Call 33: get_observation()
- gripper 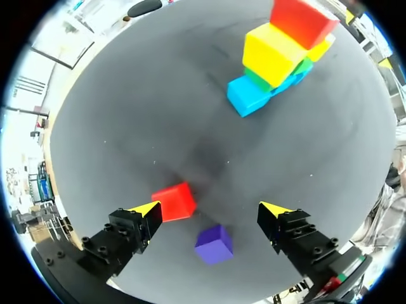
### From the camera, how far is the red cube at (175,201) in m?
Roughly 0.111 metres.

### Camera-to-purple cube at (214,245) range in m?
Roughly 0.107 metres.

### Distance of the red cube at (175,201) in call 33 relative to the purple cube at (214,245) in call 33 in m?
Roughly 0.058 metres.

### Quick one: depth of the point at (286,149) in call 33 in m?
Roughly 0.128 metres.

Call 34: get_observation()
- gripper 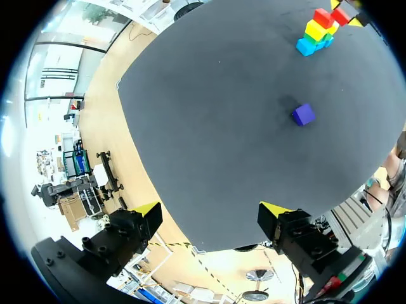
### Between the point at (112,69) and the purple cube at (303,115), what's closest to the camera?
The purple cube at (303,115).

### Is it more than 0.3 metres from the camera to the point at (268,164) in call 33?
No.

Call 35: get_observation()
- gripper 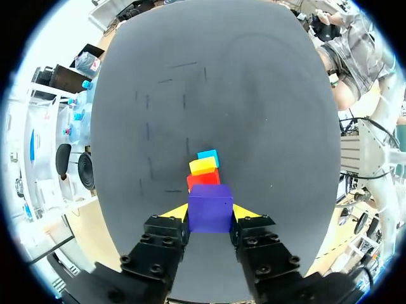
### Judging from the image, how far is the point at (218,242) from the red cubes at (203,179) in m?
Roughly 0.206 metres.

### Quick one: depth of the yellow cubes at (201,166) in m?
Roughly 0.158 metres.

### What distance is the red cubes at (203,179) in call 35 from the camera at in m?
Roughly 0.141 metres.

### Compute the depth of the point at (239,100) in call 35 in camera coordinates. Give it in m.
Roughly 0.235 metres.

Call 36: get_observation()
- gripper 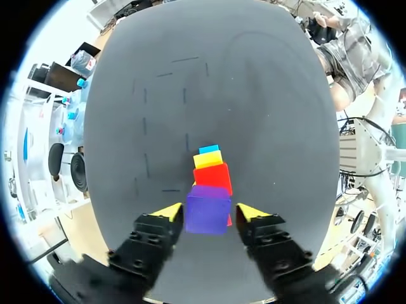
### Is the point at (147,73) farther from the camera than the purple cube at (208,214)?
Yes.

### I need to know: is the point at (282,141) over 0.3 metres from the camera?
No.

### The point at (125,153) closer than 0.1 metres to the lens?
No.

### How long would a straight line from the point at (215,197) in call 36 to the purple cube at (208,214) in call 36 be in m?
Roughly 0.016 metres.

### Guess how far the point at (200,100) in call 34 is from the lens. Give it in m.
Roughly 0.268 metres.

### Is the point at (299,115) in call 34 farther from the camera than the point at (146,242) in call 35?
Yes.

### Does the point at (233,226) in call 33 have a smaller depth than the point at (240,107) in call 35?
Yes.

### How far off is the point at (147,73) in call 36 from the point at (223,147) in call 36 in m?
Roughly 0.235 metres.

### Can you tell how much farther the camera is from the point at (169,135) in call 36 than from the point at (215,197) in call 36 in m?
Roughly 0.138 metres.

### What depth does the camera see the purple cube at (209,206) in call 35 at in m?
Roughly 0.096 metres.

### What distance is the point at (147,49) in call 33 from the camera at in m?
Roughly 0.150 metres.

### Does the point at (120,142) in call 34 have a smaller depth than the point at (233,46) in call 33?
No.

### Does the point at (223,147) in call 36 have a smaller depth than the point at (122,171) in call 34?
Yes.

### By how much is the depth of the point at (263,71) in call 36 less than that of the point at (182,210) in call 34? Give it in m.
0.107 metres.

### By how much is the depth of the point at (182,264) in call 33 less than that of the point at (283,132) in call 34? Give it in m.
0.076 metres.

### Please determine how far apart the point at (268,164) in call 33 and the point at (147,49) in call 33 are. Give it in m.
Roughly 0.248 metres.

